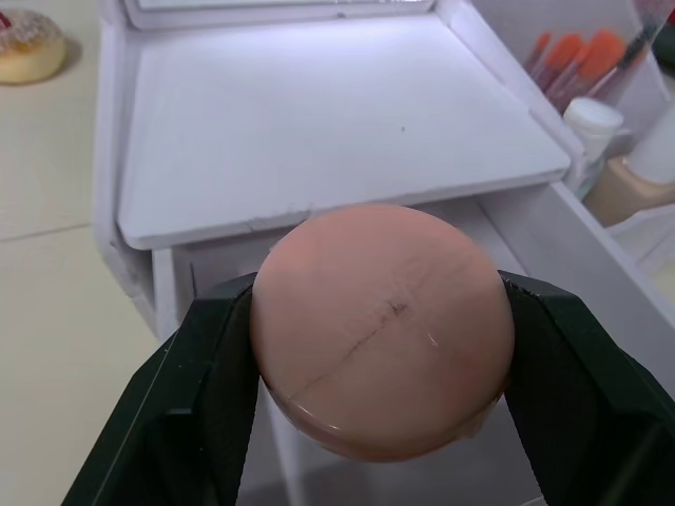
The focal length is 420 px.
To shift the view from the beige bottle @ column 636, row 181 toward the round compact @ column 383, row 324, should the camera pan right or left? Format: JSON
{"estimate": "left"}
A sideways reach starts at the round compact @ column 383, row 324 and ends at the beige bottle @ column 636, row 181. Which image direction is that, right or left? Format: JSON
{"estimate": "right"}
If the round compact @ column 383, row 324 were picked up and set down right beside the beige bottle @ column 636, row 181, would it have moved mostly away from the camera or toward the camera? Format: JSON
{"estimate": "away from the camera"}
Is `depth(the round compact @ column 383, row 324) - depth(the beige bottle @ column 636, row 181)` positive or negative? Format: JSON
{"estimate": "negative"}
